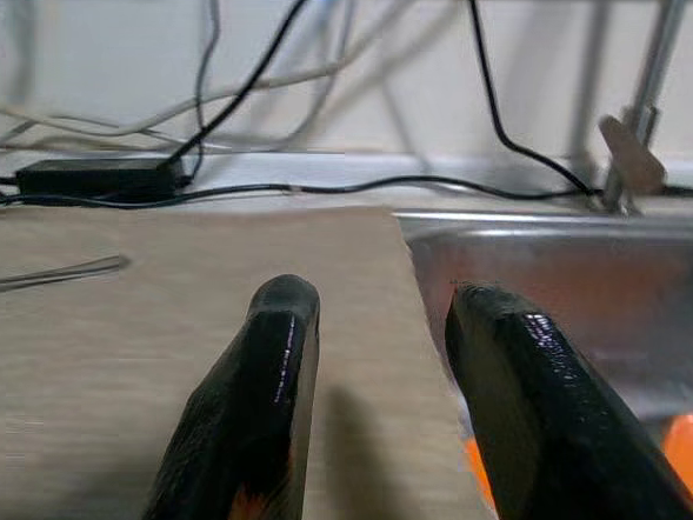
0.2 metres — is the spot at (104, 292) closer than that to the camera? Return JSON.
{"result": false}
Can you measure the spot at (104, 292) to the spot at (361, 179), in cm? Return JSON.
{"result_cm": 27.4}
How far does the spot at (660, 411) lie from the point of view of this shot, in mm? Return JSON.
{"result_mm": 414}
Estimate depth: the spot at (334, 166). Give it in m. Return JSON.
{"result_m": 0.466}
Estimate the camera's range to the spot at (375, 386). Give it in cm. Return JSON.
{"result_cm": 18.3}
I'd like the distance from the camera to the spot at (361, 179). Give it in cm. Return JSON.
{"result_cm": 46.4}
